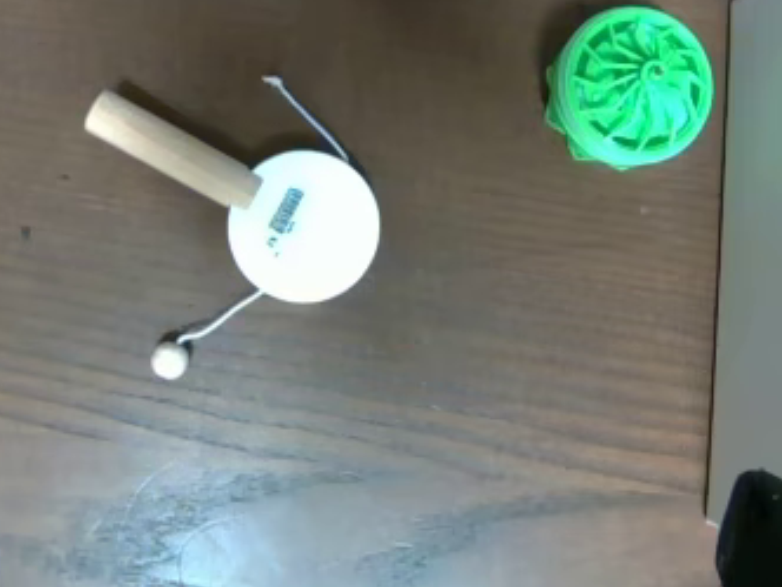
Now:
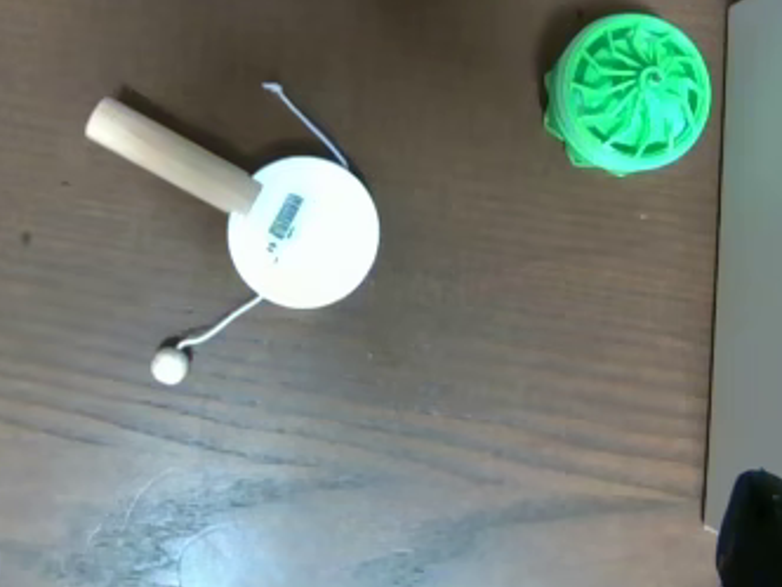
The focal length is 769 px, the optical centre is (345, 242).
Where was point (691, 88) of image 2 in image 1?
[693, 81]
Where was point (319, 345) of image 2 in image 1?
[320, 339]
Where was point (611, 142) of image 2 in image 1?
[612, 136]
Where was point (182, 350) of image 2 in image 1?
[182, 344]
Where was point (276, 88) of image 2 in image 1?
[276, 81]
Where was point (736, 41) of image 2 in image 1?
[738, 35]
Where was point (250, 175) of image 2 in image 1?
[251, 169]
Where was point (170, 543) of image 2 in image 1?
[171, 538]
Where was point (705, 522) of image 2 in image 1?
[707, 516]
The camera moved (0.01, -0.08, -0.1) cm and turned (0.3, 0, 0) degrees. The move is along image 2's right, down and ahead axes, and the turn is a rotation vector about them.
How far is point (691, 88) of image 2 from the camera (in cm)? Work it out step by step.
Same point in image 1: (693, 81)
Lens distortion: small
Without the rotation = (693, 81) rotated by (-0.3, 0, 0) degrees = (693, 85)
Parallax in y = 85 - 88 = -3 px, too small to triangulate
Depth by eye ≈ 24.7 cm
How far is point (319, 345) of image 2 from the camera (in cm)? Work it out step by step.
Same point in image 1: (320, 339)
Lens distortion: small
Without the rotation = (320, 339) rotated by (-0.3, 0, 0) degrees = (320, 343)
Parallax in y = 343 - 345 = -2 px, too small to triangulate
Depth by eye ≈ 26.2 cm
